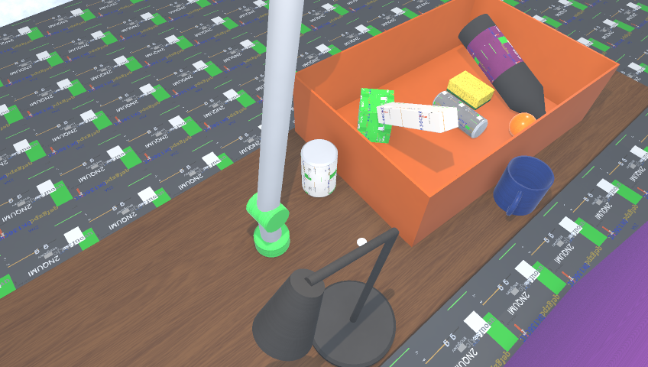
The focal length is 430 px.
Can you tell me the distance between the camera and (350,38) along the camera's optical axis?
282.1 cm

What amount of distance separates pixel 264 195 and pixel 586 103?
0.786 metres

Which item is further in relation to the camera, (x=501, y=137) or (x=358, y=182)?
(x=501, y=137)

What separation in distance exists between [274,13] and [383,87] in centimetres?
68.2

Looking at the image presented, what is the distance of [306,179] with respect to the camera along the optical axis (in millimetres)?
883

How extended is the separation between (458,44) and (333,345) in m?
0.944

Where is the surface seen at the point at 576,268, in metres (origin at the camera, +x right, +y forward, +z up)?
(1.080, 1.830, -0.364)

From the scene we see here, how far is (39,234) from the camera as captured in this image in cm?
188.9

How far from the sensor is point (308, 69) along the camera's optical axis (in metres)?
0.919

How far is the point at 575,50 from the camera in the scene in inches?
39.41

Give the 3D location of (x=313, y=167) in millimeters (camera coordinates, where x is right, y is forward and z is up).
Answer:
(-20, 836, 32)

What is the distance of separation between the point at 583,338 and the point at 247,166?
750 mm

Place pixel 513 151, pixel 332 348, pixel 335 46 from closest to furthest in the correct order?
pixel 332 348 < pixel 513 151 < pixel 335 46

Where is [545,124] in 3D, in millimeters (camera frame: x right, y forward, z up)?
(452, 875, 121)

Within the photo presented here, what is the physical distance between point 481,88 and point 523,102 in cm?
10.9

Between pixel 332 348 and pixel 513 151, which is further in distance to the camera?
pixel 513 151

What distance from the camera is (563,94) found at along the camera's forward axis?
107.8 cm

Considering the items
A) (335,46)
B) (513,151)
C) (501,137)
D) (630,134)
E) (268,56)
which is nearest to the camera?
(268,56)

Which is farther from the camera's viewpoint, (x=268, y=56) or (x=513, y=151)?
(x=513, y=151)

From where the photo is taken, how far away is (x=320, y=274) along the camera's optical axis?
0.474 meters

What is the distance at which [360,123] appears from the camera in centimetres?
97.0

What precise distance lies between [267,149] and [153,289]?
1.213 feet

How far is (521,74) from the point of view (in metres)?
1.026
